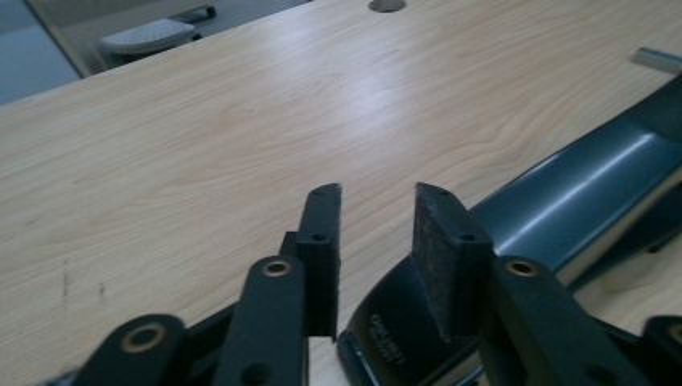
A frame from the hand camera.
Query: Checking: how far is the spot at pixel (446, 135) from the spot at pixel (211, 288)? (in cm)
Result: 20.3
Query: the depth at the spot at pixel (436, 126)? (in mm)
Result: 286
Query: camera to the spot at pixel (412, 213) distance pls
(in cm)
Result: 23.2
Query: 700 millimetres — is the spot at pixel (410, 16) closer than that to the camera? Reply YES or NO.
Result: YES
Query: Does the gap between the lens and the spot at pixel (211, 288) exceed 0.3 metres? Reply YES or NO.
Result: NO
